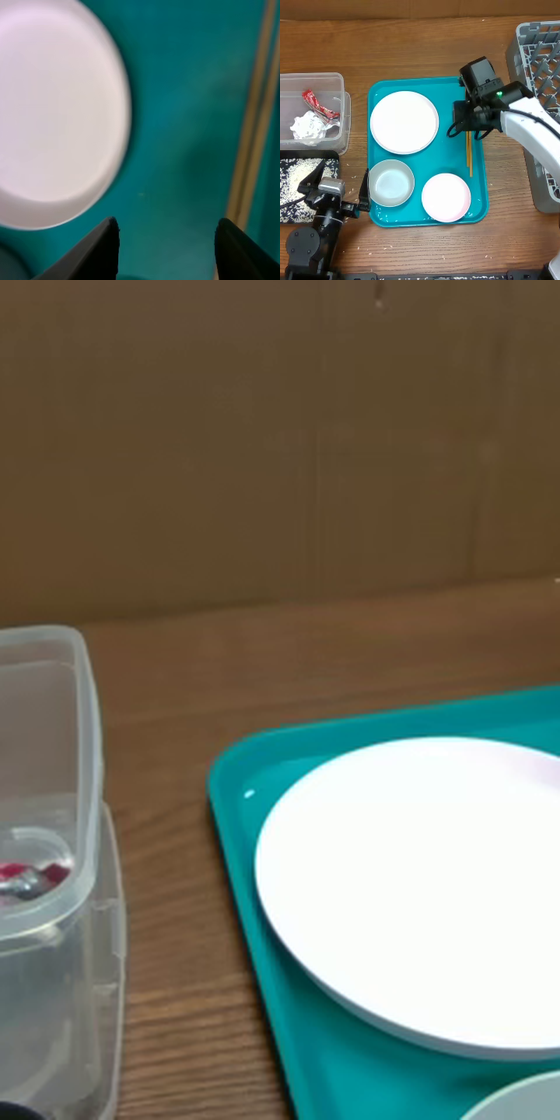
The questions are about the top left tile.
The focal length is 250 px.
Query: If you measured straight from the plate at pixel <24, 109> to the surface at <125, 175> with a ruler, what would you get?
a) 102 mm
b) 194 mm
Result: a
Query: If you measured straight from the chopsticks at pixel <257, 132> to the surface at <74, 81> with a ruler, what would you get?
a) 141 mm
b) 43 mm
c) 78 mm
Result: a
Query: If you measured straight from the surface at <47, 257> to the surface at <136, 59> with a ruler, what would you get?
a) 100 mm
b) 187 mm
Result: b
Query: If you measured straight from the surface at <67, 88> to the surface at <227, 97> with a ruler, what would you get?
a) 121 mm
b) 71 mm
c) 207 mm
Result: a
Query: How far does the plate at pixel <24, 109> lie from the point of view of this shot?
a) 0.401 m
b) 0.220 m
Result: b
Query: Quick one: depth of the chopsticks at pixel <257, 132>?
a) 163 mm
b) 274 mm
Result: a
